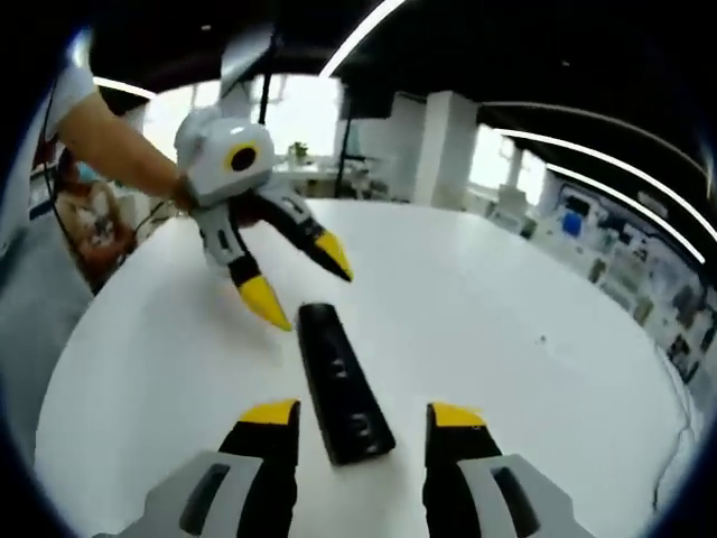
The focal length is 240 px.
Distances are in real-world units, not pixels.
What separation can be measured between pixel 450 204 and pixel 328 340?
416.5 centimetres

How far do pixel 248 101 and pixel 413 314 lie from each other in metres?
3.860

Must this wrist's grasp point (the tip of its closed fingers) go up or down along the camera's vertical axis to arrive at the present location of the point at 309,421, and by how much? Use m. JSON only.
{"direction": "down", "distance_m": 0.036}

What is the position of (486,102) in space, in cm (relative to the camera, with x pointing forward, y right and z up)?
(281.8, 227.0, 332.9)

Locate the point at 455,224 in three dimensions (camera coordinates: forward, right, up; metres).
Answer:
(0.671, 0.292, 0.193)

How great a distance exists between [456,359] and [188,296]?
300mm

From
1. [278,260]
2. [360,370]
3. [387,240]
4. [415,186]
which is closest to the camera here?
[360,370]

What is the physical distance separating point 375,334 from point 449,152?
158.45 inches

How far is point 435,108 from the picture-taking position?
3.044 m

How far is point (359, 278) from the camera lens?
0.310 m

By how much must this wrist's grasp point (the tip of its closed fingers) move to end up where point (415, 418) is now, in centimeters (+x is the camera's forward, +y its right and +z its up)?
(2.2, 2.8, -4.0)

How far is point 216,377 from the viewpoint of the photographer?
15.2 centimetres

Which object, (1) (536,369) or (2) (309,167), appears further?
(2) (309,167)

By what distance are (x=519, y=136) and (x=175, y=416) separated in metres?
5.440

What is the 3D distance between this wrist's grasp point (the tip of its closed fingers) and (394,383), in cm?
5.6

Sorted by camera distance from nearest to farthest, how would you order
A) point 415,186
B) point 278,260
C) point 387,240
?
point 278,260
point 387,240
point 415,186

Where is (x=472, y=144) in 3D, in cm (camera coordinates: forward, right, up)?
(324.2, 194.8, 250.5)

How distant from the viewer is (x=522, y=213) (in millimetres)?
2153

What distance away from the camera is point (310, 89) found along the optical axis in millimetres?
2638

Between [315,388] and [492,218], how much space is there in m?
3.075

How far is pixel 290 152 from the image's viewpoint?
224.7 cm

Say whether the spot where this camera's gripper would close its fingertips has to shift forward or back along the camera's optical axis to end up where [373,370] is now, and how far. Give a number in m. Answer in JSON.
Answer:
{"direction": "forward", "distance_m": 0.058}

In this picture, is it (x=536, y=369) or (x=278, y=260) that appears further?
(x=278, y=260)

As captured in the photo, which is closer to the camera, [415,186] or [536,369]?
[536,369]

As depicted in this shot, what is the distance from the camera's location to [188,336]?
0.179 meters

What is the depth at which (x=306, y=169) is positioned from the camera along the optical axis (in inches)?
78.99

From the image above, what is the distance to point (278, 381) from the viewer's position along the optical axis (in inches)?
6.42
